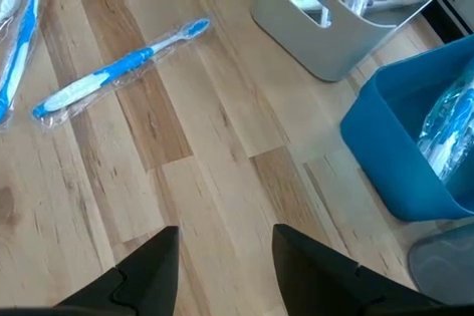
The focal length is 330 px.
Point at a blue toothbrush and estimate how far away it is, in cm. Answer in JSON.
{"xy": [119, 68], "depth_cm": 28.8}
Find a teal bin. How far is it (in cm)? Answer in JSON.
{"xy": [397, 142], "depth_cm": 24.2}
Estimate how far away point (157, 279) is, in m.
0.071
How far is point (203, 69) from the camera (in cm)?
30.8
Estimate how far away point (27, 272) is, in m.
0.227
